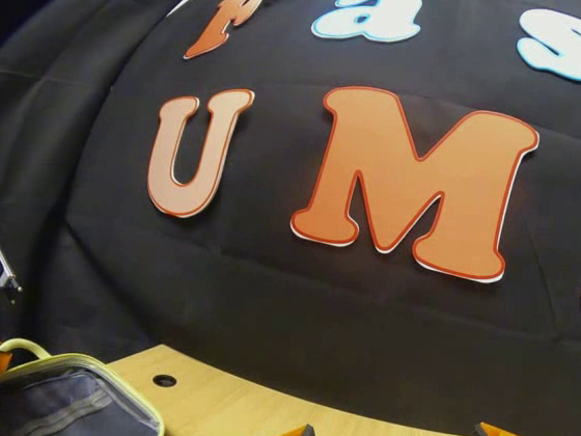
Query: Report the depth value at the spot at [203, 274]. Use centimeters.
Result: 66.7 cm
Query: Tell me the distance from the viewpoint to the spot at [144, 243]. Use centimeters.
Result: 74.4 cm
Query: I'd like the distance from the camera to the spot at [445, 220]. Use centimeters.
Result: 46.7 cm
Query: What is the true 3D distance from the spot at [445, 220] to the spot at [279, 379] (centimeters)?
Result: 48.0 cm
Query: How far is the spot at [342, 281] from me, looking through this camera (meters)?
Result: 0.542 m
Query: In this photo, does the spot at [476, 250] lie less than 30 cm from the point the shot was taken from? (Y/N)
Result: N
